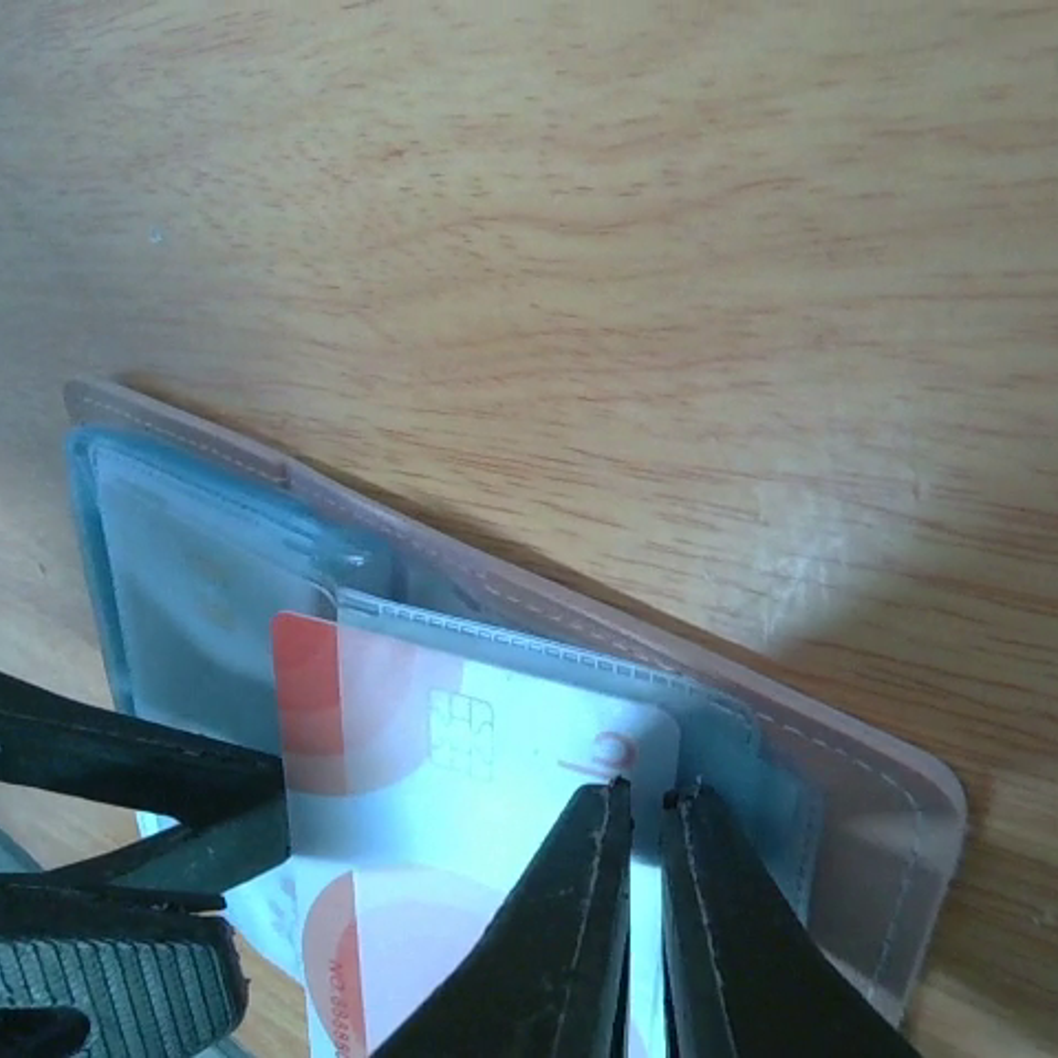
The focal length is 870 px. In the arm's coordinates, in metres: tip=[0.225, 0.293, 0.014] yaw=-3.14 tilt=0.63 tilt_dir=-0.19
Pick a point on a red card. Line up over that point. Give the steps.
Red card: at (439, 748)
Where the gripper would land: (647, 829)
Gap right in the picture ≈ -0.026 m
Gap up in the picture ≈ 0.003 m
Picture right, in the arm's axes = (cos(yaw), sin(yaw)) = (cos(-3.14), sin(-3.14)) = (-1.000, -0.002)
Picture up, in the arm's axes = (-sin(yaw), cos(yaw)) = (0.002, -1.000)
Move = gap right × picture right + gap up × picture up = -0.026 × (-1.000, -0.002) + 0.003 × (0.002, -1.000) = (0.026, -0.003) m
Goal = tip + move = (0.225, 0.293) + (0.026, -0.003) = (0.251, 0.290) m
Length of the move = √(0.026² + (-0.003)²) = 0.026 m
Already lined up (within 0.02 m)? 0.026 ≥ 0.02, so no
